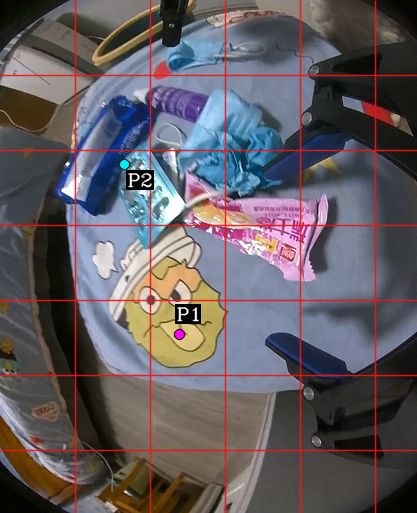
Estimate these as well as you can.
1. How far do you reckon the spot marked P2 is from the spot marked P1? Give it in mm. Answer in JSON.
{"value_mm": 188}
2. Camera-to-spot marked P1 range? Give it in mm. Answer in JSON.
{"value_mm": 183}
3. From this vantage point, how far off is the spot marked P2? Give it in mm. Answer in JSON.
{"value_mm": 185}
